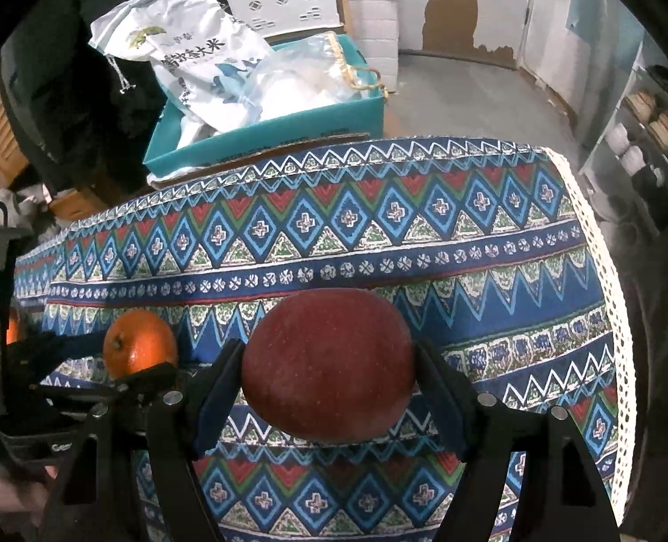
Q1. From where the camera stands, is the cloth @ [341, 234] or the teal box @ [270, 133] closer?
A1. the cloth

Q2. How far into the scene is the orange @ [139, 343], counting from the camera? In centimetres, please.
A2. about 14.3 cm

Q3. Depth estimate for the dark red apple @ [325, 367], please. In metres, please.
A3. about 0.081 m

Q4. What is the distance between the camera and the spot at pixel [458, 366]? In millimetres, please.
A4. about 162 mm

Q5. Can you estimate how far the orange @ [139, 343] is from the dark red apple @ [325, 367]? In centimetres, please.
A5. about 14.1 cm

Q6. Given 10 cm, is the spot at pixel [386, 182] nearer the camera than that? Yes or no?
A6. no

